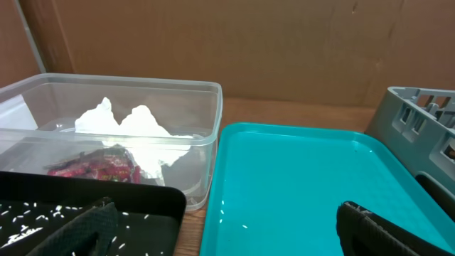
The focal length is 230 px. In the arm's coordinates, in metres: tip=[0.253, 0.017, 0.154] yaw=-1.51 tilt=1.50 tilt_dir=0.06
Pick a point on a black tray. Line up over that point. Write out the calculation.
Black tray: pixel (92, 186)
Going straight down, the gripper lands: below the picture
Offset right in the picture ~ -0.152 m
Offset up in the picture ~ 0.135 m
Picture right, in the arm's axes = (cos(yaw), sin(yaw)) = (cos(-1.51), sin(-1.51)) = (0.061, -0.998)
Picture up, in the arm's axes = (-sin(yaw), cos(yaw)) = (0.998, 0.061)
Move = offset right * picture right + offset up * picture up = -0.152 * (0.061, -0.998) + 0.135 * (0.998, 0.061) = (0.125, 0.160) m
Target = tip + move = (0.253, 0.017) + (0.125, 0.160) = (0.378, 0.177) m
Distance to move = sqrt(0.125**2 + 0.160**2) = 0.203 m
Lined up before the move (within 0.02 m)? 0.203 >= 0.02, so no
